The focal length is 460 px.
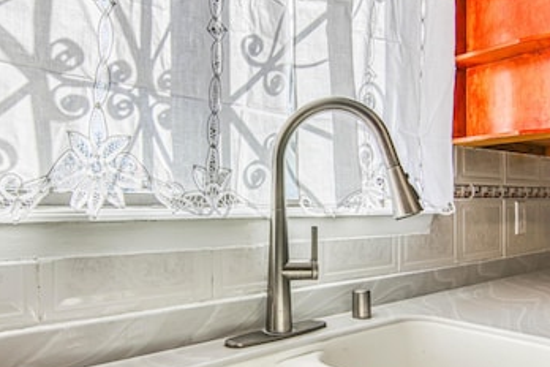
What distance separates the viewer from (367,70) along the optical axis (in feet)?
3.45

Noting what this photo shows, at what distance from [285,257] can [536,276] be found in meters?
1.22

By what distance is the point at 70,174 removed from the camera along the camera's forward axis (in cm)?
64

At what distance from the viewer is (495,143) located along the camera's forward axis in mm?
1417

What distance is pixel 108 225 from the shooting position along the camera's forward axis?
73 centimetres

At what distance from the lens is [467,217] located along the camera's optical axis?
1438 mm

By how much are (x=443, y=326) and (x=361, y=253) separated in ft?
0.81

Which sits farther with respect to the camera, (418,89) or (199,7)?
(418,89)

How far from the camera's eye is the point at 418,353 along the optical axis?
97cm

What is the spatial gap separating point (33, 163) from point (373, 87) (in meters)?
0.72

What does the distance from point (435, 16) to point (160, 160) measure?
891mm

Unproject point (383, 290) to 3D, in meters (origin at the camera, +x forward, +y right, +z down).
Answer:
(1.13, 0.27, 0.27)

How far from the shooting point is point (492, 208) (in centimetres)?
155

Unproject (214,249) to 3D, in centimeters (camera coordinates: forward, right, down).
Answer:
(85, -11, 12)

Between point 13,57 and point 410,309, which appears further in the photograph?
point 410,309

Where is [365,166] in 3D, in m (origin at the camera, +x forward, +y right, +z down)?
(1.00, 0.20, -0.03)

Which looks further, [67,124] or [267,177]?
[267,177]

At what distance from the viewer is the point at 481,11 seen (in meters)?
1.42

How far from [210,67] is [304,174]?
28cm

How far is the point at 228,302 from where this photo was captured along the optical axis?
2.77 ft

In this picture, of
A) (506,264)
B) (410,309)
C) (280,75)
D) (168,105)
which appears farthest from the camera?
(506,264)

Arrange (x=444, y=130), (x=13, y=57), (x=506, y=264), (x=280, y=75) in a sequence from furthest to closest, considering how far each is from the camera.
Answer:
1. (x=506, y=264)
2. (x=444, y=130)
3. (x=280, y=75)
4. (x=13, y=57)
